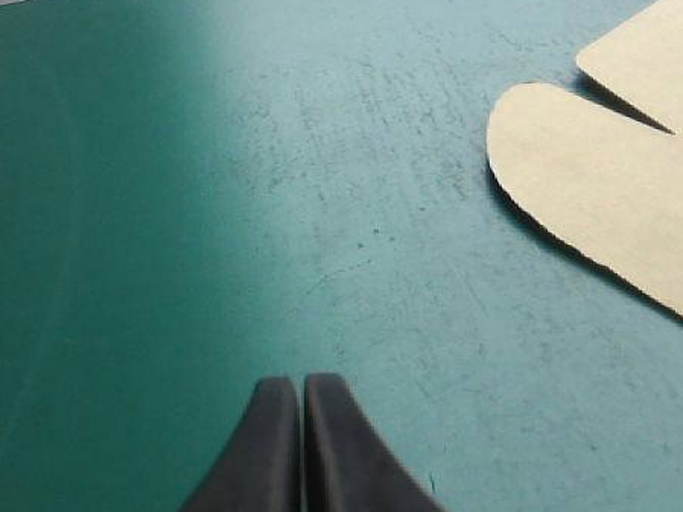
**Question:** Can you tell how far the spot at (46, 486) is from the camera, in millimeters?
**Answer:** 312 millimeters

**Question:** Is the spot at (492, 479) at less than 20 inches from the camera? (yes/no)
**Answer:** yes

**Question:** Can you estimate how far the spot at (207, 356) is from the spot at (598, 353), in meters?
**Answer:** 0.174 meters

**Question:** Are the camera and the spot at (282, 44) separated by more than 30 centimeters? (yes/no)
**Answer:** yes

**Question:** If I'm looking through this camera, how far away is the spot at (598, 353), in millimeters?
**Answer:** 333 millimeters

